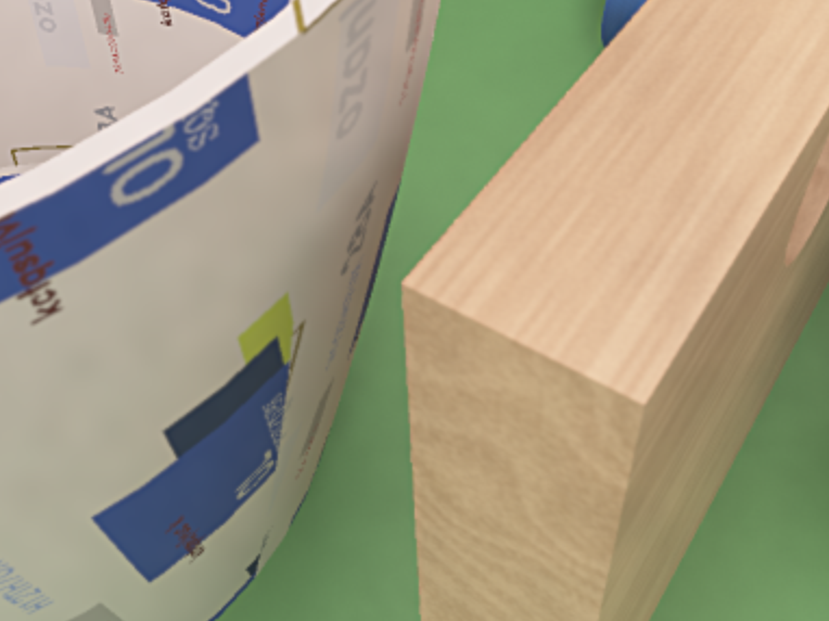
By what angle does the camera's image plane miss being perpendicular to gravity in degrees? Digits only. 38
